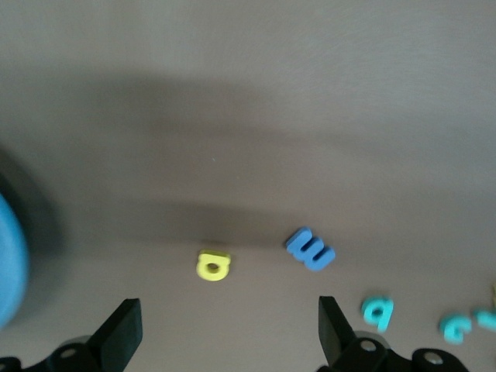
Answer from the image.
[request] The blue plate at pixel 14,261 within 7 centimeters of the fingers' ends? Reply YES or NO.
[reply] NO
